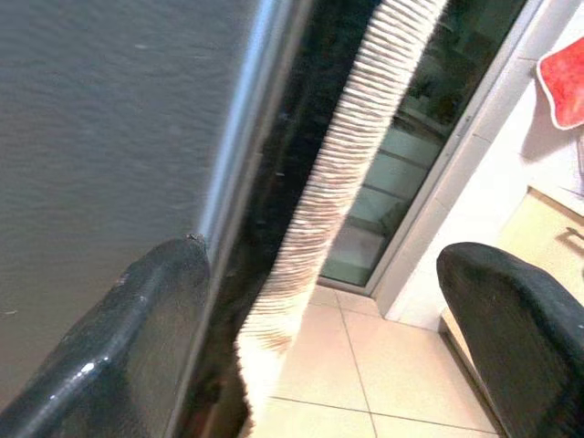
What's the z-distance of pixel (234,229) from the camera?
[A] 112 millimetres [B] 68 millimetres
A
Need the closer of pixel (232,211) and pixel (491,336) to the camera.
[A] pixel (491,336) [B] pixel (232,211)
A
From the camera, how far is pixel (149,161)?
[A] 54 millimetres [B] 31 millimetres [C] 18 millimetres [D] 93 millimetres
D
Where along the depth axis is pixel (279,66), counting from the camera?
[A] 359 millimetres [B] 93 millimetres [C] 47 millimetres [D] 182 millimetres
B
Distance between pixel (279,66) and pixel (234,229) please
[A] 20 millimetres [B] 31 millimetres [C] 48 millimetres [D] 74 millimetres
C
How far does the camera sit from pixel (348,156)?
[A] 37 millimetres [B] 96 millimetres [C] 23 millimetres [D] 60 millimetres
B
